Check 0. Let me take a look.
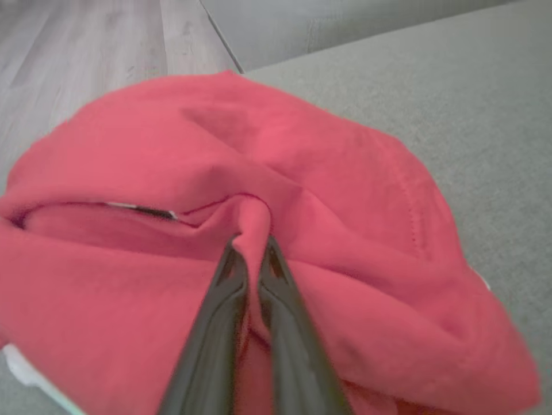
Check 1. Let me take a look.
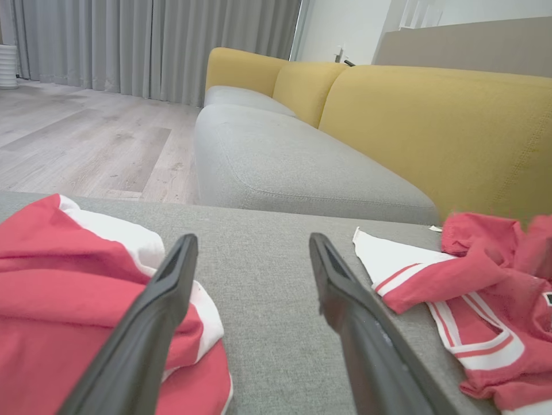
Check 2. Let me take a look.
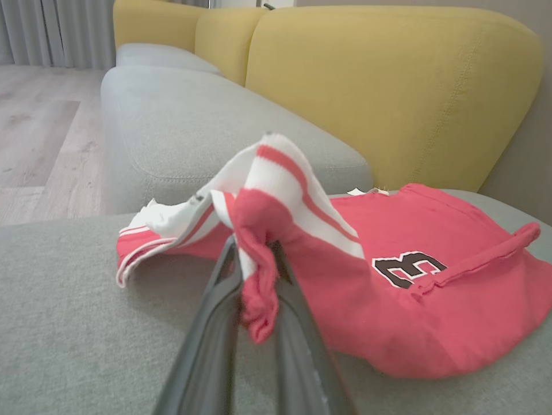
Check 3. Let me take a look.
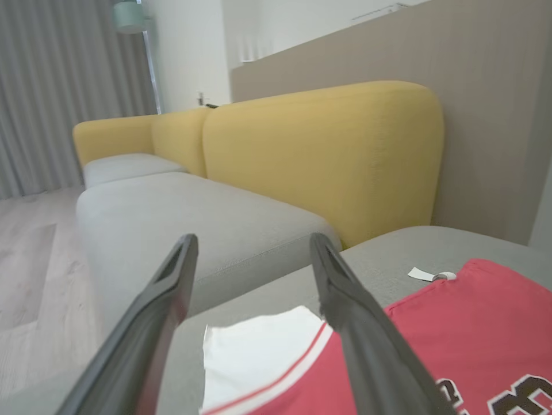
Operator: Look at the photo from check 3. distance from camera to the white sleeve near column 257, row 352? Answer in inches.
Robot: 11.5 inches
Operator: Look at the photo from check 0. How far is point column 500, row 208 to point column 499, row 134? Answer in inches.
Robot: 2.3 inches
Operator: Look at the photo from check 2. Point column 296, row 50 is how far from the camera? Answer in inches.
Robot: 40.9 inches
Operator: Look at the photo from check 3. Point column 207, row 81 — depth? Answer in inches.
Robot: 79.2 inches
